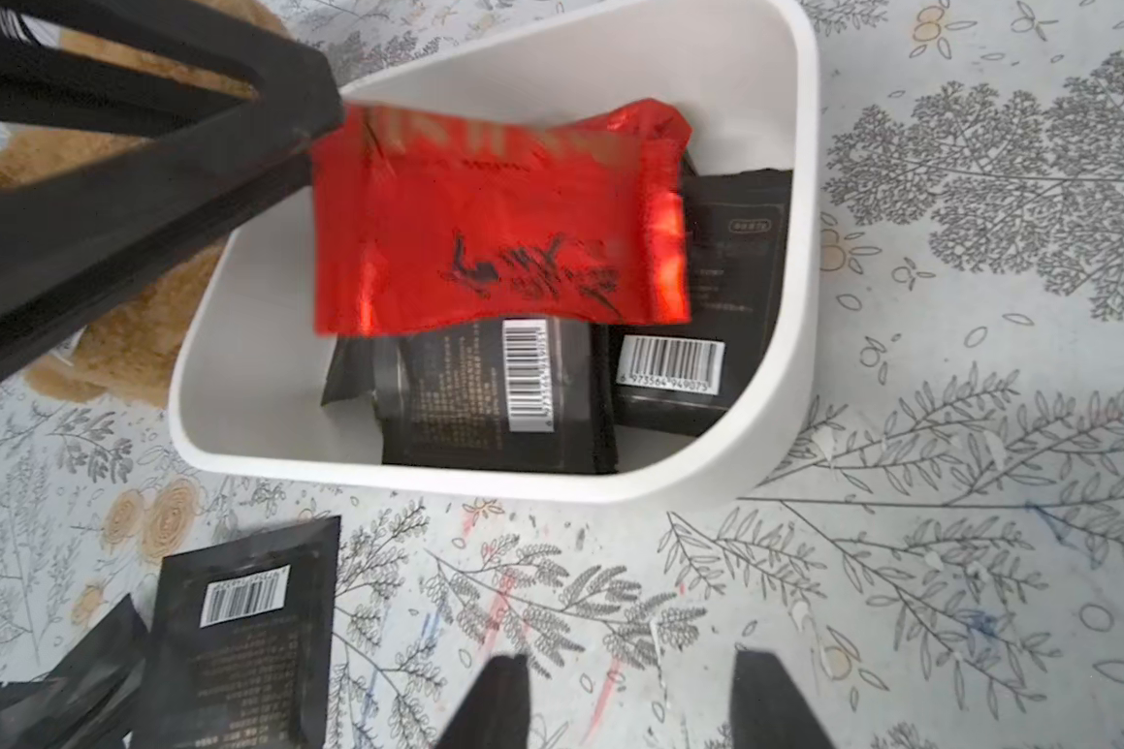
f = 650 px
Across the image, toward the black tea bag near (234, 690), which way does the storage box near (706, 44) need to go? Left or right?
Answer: left
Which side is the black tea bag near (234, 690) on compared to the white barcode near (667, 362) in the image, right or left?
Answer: left
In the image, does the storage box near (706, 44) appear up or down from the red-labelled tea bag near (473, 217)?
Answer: up
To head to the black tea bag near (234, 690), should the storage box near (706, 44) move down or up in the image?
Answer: down
